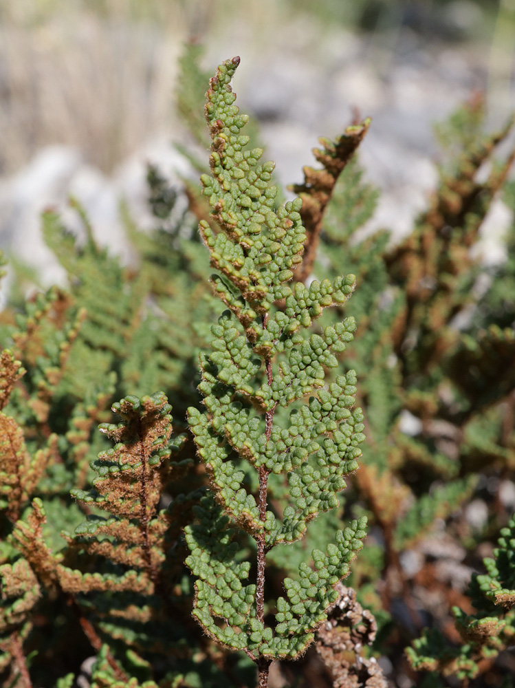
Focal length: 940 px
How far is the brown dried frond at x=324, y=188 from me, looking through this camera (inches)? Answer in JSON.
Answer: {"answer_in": 6.3}
